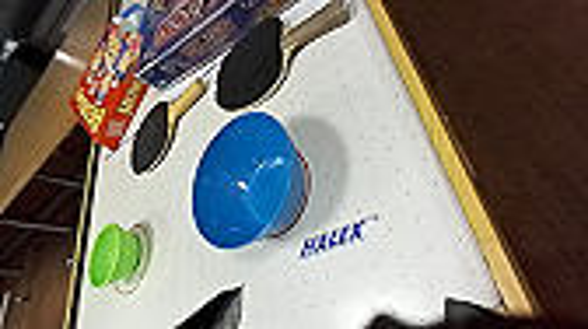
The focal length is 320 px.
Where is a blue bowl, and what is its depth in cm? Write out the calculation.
Location: (246, 180)
Endpoints: (221, 134), (269, 231)
Span in the image = sqrt((269 - 221)^2 + (231 - 134)^2) = 108 px
Real span: about 13.5 cm
Distance from the camera = focal length * real span / span in the image = 320 * 13.5 / 108 = 40.0 cm
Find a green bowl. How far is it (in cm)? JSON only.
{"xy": [113, 253], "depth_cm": 54.3}
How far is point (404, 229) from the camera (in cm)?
28.1
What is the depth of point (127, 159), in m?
0.692
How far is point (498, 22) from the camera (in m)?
1.024
